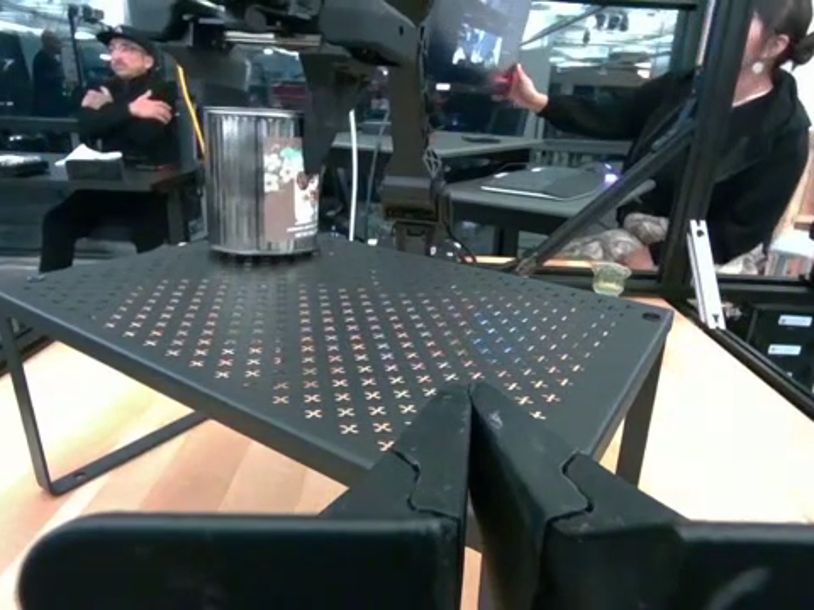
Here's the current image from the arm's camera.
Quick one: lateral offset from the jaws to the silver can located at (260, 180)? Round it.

Left 11 centimetres.

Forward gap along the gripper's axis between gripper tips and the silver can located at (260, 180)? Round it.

Around 25 centimetres.

